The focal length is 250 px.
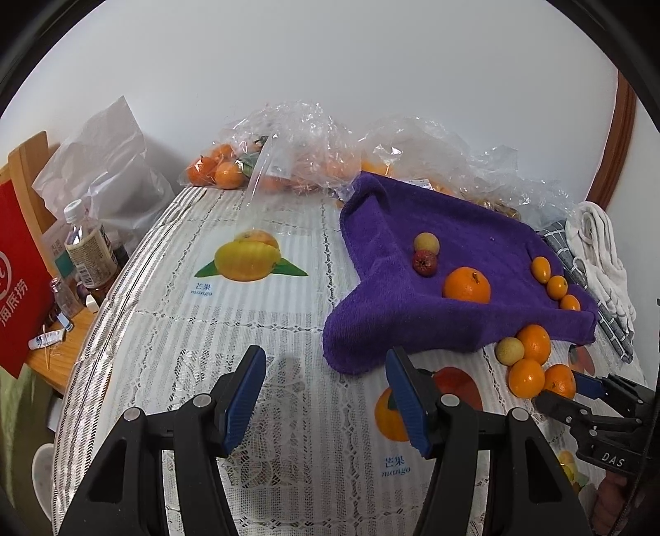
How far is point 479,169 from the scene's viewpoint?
0.333 metres

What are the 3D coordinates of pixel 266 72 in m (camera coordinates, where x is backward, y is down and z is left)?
(-0.282, -0.333, 0.093)

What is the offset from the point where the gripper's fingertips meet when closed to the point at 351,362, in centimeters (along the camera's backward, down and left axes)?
(-1.3, 1.0, -1.5)

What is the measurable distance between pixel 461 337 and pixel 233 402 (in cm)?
15.4

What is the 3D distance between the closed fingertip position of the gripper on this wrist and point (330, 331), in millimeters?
18

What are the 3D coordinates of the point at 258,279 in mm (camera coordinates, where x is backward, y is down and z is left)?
(-186, -5, 51)

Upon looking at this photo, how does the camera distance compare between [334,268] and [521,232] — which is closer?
[334,268]

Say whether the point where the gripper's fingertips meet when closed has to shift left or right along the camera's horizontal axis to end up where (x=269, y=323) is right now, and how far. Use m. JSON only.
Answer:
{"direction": "left", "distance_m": 0.037}

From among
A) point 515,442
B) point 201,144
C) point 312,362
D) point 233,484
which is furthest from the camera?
point 201,144

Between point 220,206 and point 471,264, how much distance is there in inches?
11.26

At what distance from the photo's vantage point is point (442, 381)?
149 millimetres

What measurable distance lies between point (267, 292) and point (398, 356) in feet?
0.358

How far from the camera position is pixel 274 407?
0.123m

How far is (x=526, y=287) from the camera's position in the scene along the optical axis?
9.67 inches

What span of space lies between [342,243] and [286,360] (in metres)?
0.129

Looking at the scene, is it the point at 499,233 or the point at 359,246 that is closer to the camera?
the point at 359,246

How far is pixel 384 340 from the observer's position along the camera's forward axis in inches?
5.86

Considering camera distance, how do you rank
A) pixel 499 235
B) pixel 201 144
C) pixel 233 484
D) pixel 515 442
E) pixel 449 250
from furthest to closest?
pixel 201 144 > pixel 499 235 > pixel 449 250 > pixel 233 484 > pixel 515 442

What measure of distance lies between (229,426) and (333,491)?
7.2cm

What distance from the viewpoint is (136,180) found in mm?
275

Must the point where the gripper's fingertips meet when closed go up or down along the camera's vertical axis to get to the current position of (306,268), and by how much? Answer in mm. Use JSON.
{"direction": "up", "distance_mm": 49}

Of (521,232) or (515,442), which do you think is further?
(521,232)

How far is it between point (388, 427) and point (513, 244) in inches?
14.57

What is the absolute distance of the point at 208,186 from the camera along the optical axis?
28.1cm

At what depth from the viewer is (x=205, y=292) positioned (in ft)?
0.553

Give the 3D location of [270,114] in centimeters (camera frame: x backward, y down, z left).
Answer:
(-26.4, -21.8, 7.0)

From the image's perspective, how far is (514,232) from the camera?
33.0cm
